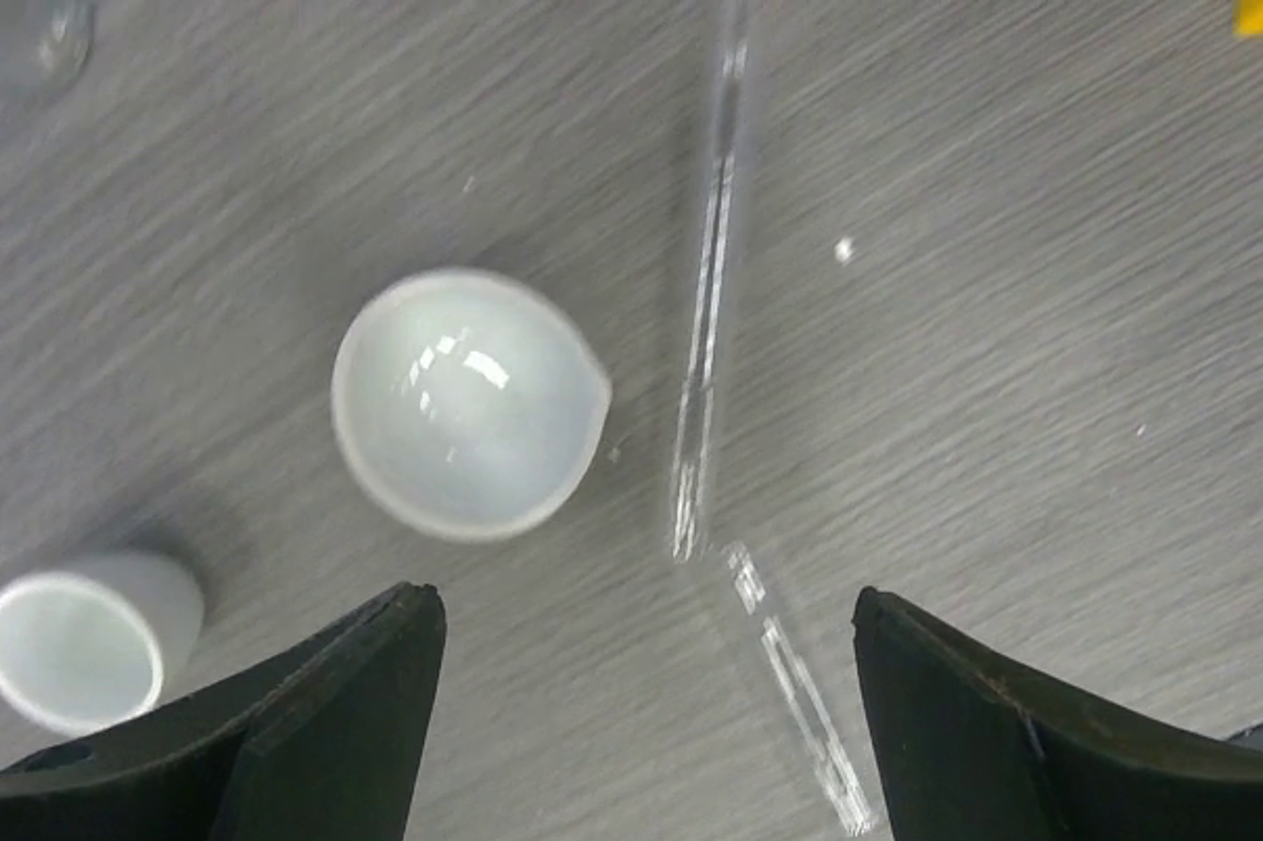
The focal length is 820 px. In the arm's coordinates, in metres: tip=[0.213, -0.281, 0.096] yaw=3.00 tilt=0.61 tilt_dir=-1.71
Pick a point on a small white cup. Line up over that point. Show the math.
Small white cup: pixel (88, 639)
Spot straight below the gripper: (650, 492)
Offset right in the picture ~ -0.154 m
Offset up in the picture ~ -0.037 m
Picture right, in the arm's axes = (cos(yaw), sin(yaw)) = (cos(3.00), sin(3.00)) = (-0.990, 0.141)
Picture up, in the arm's axes = (-sin(yaw), cos(yaw)) = (-0.141, -0.990)
Move = offset right * picture right + offset up * picture up = -0.154 * (-0.990, 0.141) + (-0.037) * (-0.141, -0.990) = (0.158, 0.015) m
Goal = tip + move = (0.213, -0.281) + (0.158, 0.015) = (0.371, -0.266) m
Distance to move = sqrt(0.158**2 + 0.015**2) = 0.159 m
Lined up to begin with (within 0.02 m)? 0.159 >= 0.02, so no
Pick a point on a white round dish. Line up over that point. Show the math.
White round dish: pixel (469, 402)
Spot straight below the gripper: (650, 492)
Offset right in the picture ~ -0.046 m
Offset up in the picture ~ 0.027 m
Picture right, in the arm's axes = (cos(yaw), sin(yaw)) = (cos(3.00), sin(3.00)) = (-0.990, 0.141)
Picture up, in the arm's axes = (-sin(yaw), cos(yaw)) = (-0.141, -0.990)
Move = offset right * picture right + offset up * picture up = -0.046 * (-0.990, 0.141) + 0.027 * (-0.141, -0.990) = (0.042, -0.033) m
Goal = tip + move = (0.213, -0.281) + (0.042, -0.033) = (0.255, -0.314) m
Distance to move = sqrt(0.042**2 + (-0.033)**2) = 0.053 m
Lined up to begin with (within 0.02 m)? 0.053 >= 0.02, so no
